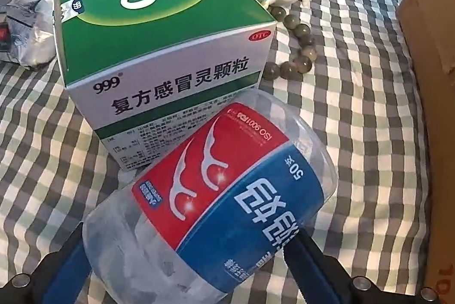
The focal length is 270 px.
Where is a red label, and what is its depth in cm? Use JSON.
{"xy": [174, 191], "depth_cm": 8.1}
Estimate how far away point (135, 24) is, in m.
0.083
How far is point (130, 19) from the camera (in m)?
0.084
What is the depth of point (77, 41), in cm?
8.2
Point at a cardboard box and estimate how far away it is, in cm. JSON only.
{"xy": [160, 37], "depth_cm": 8.0}
